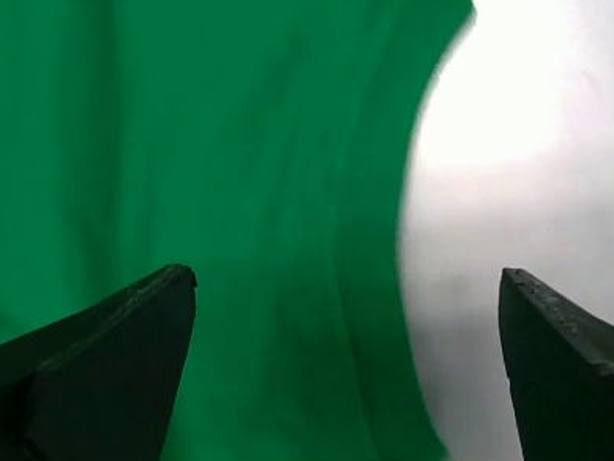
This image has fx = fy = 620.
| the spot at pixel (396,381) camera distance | 0.22 m |
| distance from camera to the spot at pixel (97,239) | 0.23 m |
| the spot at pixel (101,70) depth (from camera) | 0.22 m |
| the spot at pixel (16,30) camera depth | 0.22 m |
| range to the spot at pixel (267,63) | 0.21 m |
